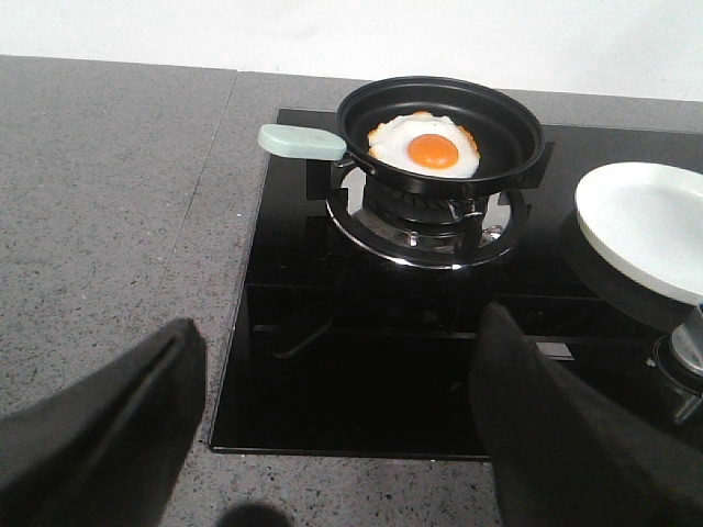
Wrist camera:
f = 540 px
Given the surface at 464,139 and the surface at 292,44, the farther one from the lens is the surface at 292,44.
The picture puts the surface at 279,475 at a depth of 12 in.
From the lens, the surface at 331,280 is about 16 in away.
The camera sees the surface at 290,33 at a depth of 26 in.
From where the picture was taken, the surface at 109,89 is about 25 in away.
